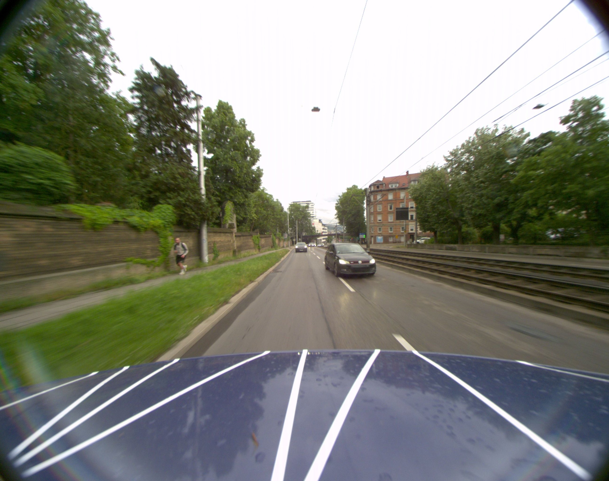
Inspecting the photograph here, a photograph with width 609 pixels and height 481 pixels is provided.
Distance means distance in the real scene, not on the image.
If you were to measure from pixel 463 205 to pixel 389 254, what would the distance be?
18.3 metres

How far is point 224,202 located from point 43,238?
1817 centimetres

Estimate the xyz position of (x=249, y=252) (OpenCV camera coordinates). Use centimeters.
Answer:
(-591, 102, 2242)

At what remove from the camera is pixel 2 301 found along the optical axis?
486 centimetres

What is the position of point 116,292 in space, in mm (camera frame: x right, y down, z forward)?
(-6105, 1619, 6918)

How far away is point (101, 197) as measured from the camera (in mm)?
15250

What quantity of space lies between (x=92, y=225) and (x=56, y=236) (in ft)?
3.03

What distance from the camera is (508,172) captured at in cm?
2287

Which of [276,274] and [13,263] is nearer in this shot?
[13,263]

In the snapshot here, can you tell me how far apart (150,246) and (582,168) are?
29.0 meters

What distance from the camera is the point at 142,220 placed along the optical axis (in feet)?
29.1

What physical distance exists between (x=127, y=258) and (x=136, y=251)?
0.50 m

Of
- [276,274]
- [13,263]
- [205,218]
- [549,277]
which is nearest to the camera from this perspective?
[13,263]

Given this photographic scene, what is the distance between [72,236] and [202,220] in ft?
19.9

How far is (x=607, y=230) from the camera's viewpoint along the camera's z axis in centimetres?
2113

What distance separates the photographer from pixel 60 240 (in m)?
6.07

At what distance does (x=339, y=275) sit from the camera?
9888mm

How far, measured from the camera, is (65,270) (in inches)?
243

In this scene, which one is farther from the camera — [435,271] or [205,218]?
[205,218]

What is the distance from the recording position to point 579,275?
26.5 feet

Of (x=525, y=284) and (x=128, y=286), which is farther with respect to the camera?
(x=128, y=286)

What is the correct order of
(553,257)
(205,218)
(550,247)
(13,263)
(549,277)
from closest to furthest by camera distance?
1. (13,263)
2. (549,277)
3. (205,218)
4. (553,257)
5. (550,247)

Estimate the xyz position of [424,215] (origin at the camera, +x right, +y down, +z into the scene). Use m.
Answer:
(20.12, -4.61, 36.33)
